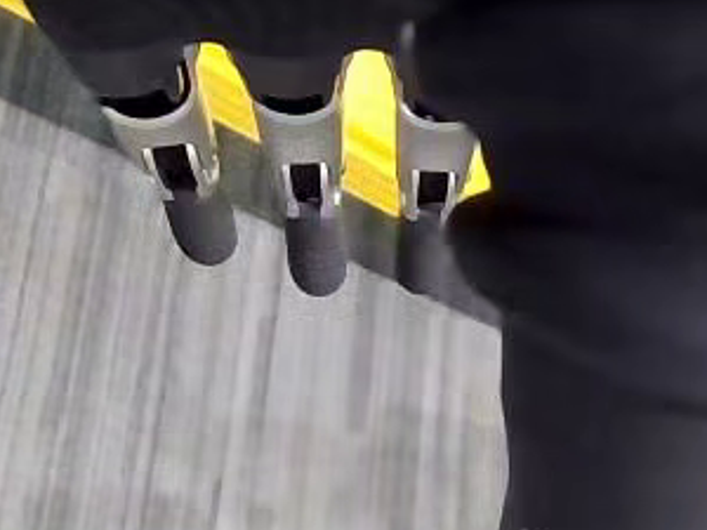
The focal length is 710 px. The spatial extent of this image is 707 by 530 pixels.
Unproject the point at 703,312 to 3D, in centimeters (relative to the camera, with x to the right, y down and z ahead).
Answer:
(2.9, 0.4, 5.7)

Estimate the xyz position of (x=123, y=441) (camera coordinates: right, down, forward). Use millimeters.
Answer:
(-185, 146, 598)

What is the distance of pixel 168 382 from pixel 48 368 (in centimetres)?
9.1

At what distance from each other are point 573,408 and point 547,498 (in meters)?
0.014

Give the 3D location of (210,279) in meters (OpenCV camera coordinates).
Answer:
(-0.125, 0.016, 0.672)

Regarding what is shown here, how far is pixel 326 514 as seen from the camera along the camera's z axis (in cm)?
67.7

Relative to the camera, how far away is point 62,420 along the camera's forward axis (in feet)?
1.897

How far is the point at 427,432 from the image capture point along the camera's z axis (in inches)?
30.21

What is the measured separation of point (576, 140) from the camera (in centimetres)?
5.9

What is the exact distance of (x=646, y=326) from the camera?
2.32 inches

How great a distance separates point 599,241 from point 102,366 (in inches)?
23.35

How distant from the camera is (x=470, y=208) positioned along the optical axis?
0.239ft

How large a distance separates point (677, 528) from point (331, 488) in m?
0.651

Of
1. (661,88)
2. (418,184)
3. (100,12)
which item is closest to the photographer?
(661,88)

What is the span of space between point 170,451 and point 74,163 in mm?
243

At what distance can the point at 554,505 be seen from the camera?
0.076 metres

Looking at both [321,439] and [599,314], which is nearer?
[599,314]

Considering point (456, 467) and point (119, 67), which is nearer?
point (119, 67)

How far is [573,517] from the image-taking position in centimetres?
7.4

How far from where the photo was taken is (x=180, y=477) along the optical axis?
0.614 metres

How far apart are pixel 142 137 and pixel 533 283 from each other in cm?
10.5

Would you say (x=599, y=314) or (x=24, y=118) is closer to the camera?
(x=599, y=314)

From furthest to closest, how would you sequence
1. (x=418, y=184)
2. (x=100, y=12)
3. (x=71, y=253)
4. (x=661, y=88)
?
1. (x=71, y=253)
2. (x=418, y=184)
3. (x=100, y=12)
4. (x=661, y=88)
